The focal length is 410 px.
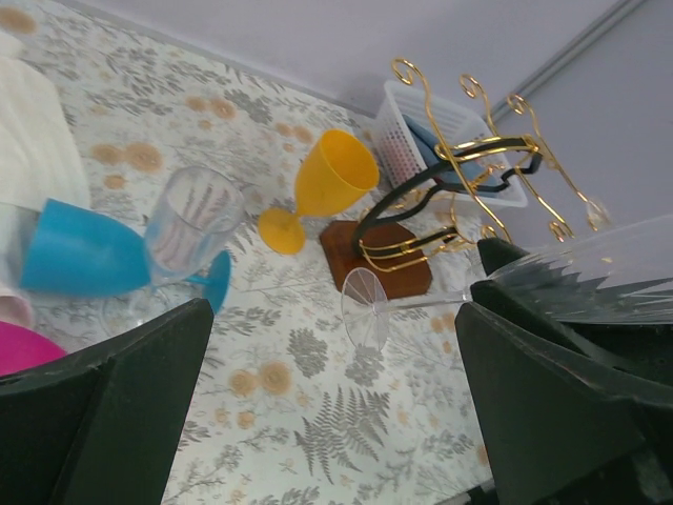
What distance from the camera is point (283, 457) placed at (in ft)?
1.413

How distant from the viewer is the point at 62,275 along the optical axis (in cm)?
33.4

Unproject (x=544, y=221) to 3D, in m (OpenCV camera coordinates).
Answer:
(0.452, -0.081, 0.893)

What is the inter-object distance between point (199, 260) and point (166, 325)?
0.189m

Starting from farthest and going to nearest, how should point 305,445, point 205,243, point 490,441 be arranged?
point 305,445 → point 205,243 → point 490,441

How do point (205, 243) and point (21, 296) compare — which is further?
point (21, 296)

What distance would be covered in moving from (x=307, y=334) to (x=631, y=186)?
694mm

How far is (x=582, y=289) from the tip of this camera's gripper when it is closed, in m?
0.145

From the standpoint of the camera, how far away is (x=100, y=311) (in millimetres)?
393

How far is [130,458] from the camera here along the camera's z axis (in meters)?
0.094

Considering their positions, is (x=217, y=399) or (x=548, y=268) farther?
(x=217, y=399)

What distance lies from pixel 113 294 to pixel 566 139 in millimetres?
908

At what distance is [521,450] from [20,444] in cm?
10.0

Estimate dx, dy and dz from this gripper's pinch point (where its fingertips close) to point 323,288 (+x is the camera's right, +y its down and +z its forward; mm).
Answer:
(-18, 24, 424)

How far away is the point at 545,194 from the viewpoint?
90.1cm

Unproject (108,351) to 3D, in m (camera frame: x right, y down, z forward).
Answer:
(-0.053, 0.022, 0.093)

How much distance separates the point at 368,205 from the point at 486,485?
0.470 m

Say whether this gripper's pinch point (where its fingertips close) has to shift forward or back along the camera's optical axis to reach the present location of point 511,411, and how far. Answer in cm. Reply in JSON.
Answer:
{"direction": "back", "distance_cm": 4.7}

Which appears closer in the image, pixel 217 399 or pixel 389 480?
pixel 217 399

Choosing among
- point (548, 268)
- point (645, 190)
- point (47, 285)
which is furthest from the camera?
point (645, 190)

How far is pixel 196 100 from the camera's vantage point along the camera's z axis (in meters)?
0.600

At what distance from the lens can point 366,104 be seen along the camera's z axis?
887 mm

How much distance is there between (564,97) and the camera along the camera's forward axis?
882mm

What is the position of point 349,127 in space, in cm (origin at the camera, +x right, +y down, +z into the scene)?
(2.1, -25.7, 80.6)

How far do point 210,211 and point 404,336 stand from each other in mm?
414

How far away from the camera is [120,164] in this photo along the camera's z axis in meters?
0.479

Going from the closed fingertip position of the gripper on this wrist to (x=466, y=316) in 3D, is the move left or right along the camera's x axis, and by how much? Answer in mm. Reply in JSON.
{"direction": "right", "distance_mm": 48}
